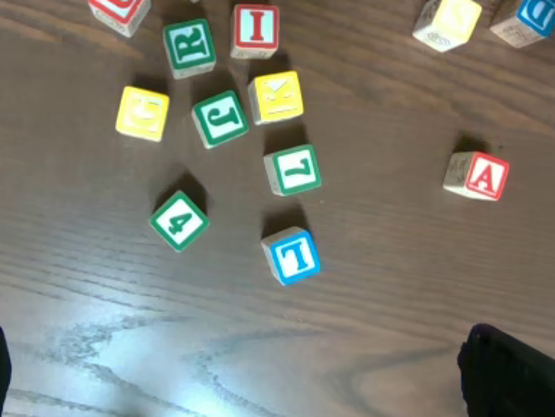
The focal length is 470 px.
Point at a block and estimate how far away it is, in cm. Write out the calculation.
Pixel: (476, 175)
Edge pixels: (470, 196), (482, 152)
Apparent size = √((482 - 470)² + (196 - 152)²) = 46 px
Real size ≈ 3.4 cm
Distance from the camera = focal length · real size / apparent size = 470 · 3.4 / 46 = 34.7 cm
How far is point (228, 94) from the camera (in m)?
0.315
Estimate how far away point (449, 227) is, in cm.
37.0
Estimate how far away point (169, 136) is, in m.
0.341
